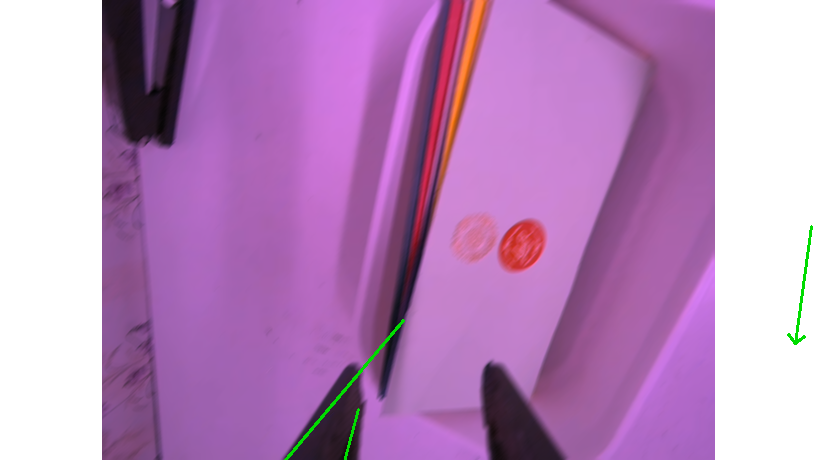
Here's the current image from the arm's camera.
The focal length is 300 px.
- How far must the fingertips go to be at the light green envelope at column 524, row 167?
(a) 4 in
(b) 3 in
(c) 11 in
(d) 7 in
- a
